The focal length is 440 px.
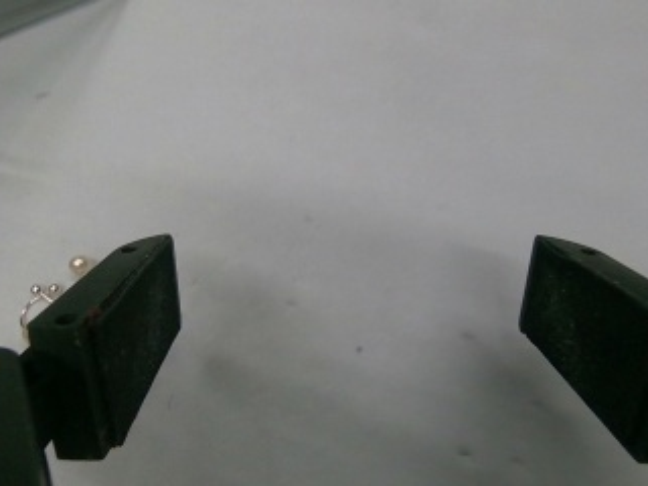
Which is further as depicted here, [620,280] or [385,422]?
[385,422]

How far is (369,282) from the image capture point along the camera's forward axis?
0.12 m

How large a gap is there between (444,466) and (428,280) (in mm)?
47

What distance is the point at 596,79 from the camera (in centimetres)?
17.3

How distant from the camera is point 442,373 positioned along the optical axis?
0.11 m

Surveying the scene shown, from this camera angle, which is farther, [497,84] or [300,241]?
[497,84]

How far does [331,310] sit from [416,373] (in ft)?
0.09

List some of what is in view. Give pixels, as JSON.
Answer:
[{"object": "small earring", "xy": [45, 296]}]

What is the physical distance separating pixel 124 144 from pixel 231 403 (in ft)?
0.31

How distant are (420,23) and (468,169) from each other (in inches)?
3.22

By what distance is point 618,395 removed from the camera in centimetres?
7.0

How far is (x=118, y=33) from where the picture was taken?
0.18m

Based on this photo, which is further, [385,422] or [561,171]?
[561,171]

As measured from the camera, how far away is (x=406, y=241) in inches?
5.18

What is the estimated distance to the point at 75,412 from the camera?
0.201 feet

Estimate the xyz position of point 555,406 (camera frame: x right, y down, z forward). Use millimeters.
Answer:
(57, 40, 109)

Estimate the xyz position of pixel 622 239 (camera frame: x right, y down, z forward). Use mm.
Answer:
(90, -1, 135)

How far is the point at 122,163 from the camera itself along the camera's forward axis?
144mm
